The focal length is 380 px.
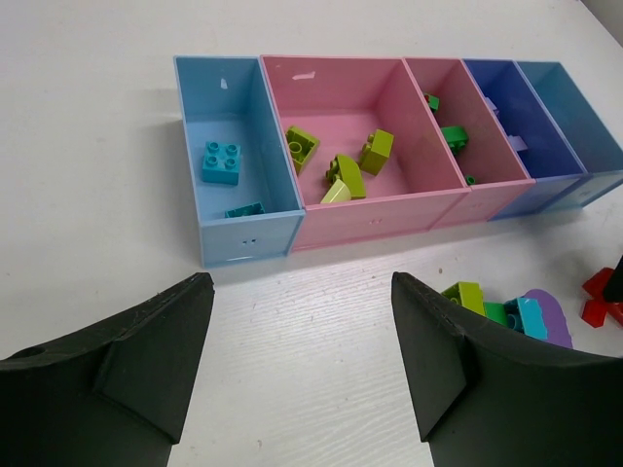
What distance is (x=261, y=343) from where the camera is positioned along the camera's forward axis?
11.60 inches

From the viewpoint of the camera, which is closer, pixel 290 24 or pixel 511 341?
pixel 511 341

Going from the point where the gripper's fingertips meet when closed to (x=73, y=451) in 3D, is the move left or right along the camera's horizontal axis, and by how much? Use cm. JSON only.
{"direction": "left", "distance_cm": 3.8}

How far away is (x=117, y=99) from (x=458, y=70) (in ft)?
1.156

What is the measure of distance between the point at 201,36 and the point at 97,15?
0.360 feet

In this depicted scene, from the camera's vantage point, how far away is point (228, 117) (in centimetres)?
38.0

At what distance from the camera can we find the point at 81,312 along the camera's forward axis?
27.4 centimetres

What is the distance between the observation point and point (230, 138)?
1.221 ft

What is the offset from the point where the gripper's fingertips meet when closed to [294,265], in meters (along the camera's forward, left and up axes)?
(0.182, 0.011, -0.006)

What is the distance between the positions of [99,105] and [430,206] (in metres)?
0.321

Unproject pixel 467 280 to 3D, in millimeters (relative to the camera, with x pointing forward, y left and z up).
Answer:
(367, -148, -40)

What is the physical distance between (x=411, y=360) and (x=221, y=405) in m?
0.192

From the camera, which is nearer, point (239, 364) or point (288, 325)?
point (239, 364)

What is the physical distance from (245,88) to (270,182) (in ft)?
0.313

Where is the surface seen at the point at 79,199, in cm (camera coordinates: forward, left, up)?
(31.1, 19.4, 3.2)

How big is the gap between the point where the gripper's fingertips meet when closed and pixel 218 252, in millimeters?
159

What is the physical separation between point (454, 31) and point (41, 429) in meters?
0.658

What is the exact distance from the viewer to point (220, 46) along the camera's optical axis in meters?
0.433

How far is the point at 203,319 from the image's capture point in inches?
5.56

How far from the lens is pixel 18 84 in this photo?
348mm

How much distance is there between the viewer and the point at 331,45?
481 millimetres

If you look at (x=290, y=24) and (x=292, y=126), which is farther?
(x=290, y=24)

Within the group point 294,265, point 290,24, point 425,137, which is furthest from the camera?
point 290,24

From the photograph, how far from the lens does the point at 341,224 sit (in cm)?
30.9

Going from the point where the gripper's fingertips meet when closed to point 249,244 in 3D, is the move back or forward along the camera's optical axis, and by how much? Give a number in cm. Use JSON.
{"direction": "forward", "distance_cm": 14.6}

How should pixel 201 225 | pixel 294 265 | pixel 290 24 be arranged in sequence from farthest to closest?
pixel 290 24
pixel 294 265
pixel 201 225

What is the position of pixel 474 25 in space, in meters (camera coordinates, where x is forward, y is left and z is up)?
(0.586, -0.249, 0.332)
